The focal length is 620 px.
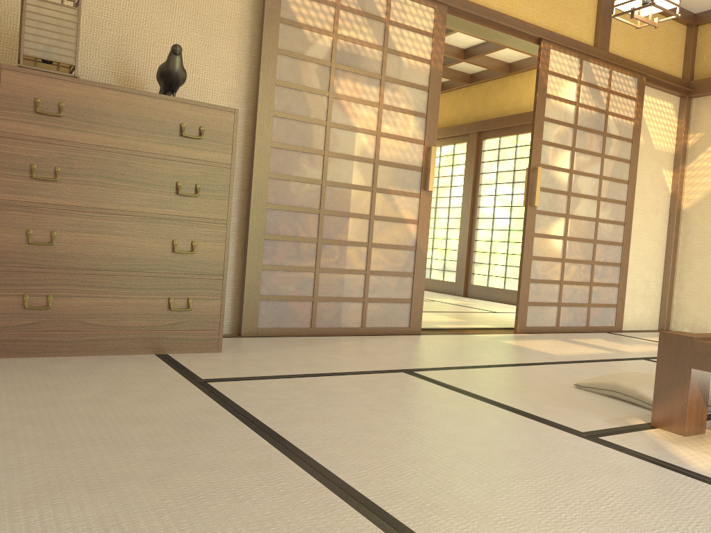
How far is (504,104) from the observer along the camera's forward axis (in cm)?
792

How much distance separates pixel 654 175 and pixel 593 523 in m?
5.11

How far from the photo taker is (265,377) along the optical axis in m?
2.56

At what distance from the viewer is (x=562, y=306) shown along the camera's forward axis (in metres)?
5.03

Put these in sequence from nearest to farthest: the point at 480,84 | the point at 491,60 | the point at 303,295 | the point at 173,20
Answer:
1. the point at 173,20
2. the point at 303,295
3. the point at 491,60
4. the point at 480,84

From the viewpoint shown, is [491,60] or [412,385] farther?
[491,60]

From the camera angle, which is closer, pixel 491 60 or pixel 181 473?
pixel 181 473

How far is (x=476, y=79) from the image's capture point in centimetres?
829

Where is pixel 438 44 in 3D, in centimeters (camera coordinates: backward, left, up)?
(-418, -56, 151)

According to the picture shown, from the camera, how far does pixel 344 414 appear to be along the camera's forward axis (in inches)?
82.2

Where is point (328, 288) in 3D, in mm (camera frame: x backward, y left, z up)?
(-3873, 172, -138)

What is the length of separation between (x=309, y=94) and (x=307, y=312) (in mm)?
1325

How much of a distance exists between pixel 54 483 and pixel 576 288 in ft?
14.8

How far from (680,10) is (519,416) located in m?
5.08

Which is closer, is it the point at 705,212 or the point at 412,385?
the point at 412,385

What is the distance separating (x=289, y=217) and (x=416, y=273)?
1020 mm

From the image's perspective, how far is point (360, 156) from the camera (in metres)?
3.93

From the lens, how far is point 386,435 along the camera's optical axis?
189 cm

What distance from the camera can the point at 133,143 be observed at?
8.99 feet

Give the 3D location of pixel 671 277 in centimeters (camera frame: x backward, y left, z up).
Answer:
(-587, -302, -11)

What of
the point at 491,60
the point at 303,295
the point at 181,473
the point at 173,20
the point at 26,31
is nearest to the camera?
the point at 181,473

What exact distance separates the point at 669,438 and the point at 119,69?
304cm

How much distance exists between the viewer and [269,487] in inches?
56.2
